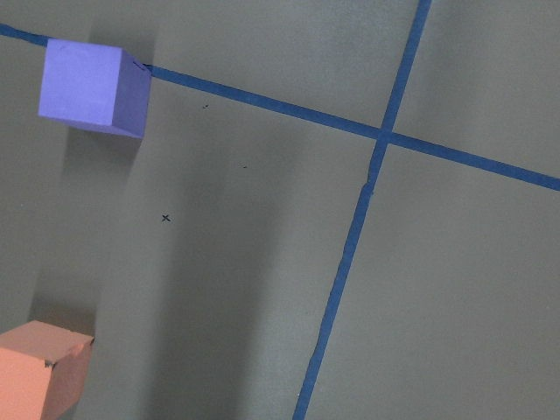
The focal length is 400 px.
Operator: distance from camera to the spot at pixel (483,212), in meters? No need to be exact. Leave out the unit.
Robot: 0.35
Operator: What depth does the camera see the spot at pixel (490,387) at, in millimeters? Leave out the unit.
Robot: 357
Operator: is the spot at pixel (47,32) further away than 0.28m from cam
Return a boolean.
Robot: true
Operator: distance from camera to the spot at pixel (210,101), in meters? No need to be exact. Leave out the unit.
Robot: 0.36
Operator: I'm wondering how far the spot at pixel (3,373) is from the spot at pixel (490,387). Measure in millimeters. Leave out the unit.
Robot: 405
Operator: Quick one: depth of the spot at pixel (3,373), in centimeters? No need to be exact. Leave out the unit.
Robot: 31
